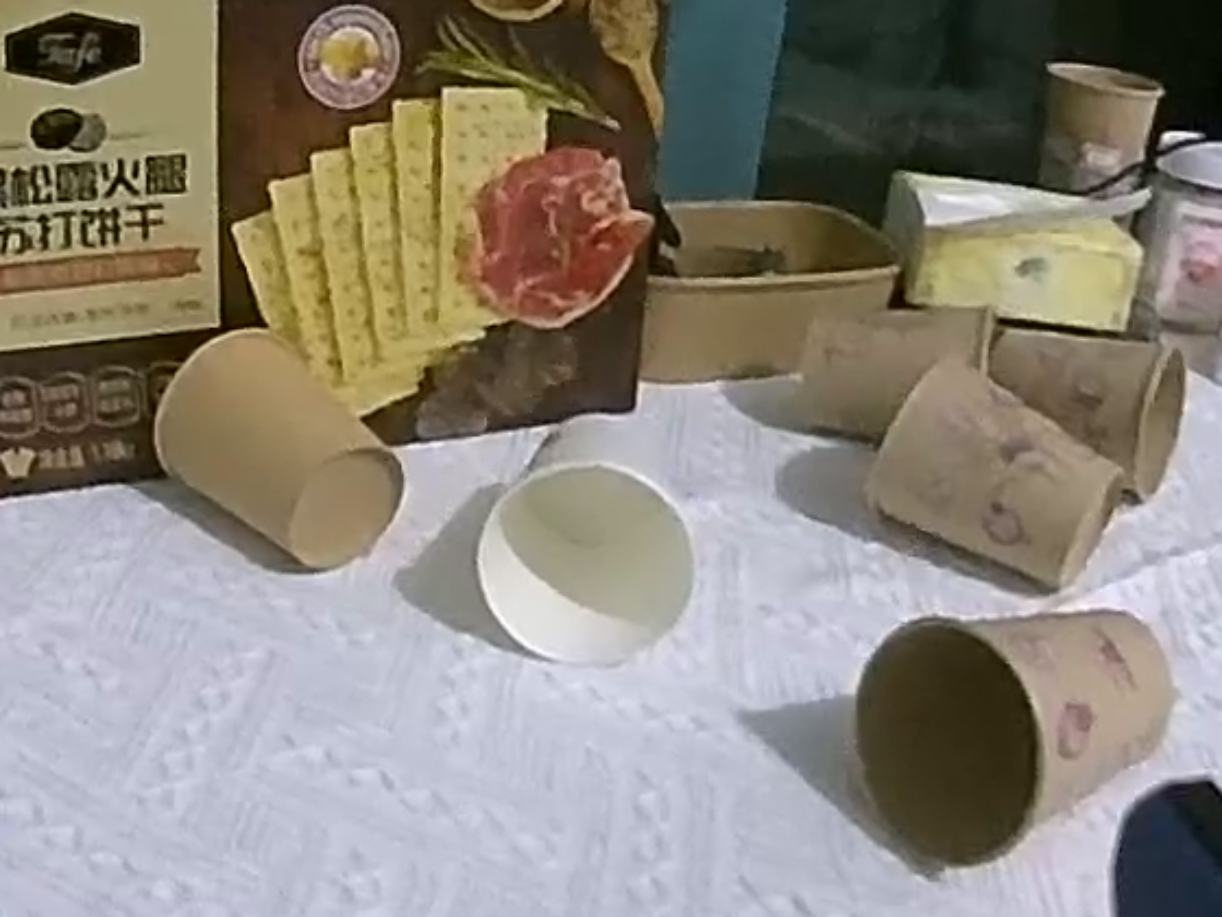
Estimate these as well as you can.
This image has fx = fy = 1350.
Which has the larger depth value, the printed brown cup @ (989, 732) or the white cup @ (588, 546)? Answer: white cup
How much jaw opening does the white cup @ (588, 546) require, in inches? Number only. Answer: 2.8
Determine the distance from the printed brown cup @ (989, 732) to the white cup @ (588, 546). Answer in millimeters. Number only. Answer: 144
